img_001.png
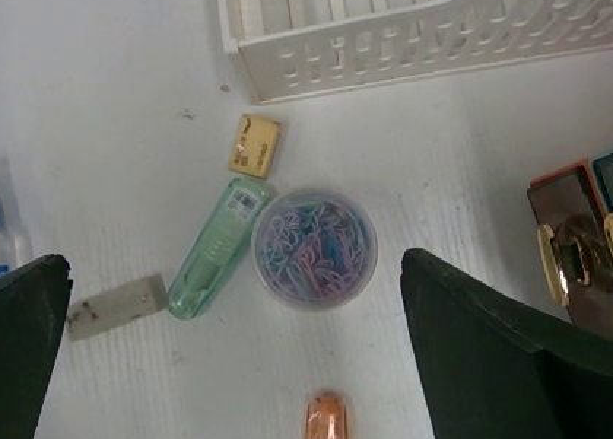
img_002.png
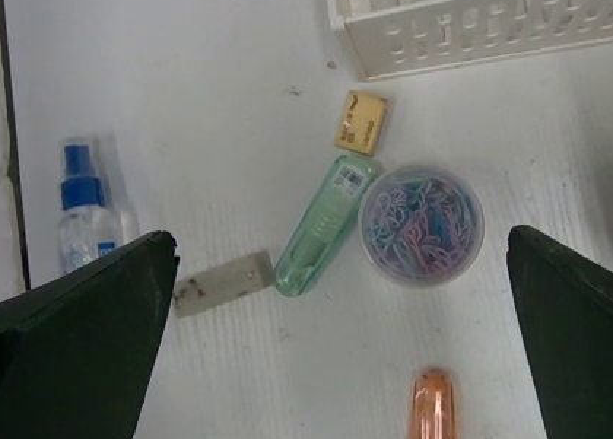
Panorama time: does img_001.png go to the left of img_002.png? no
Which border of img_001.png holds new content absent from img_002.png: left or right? right
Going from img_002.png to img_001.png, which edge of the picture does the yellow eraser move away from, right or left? right
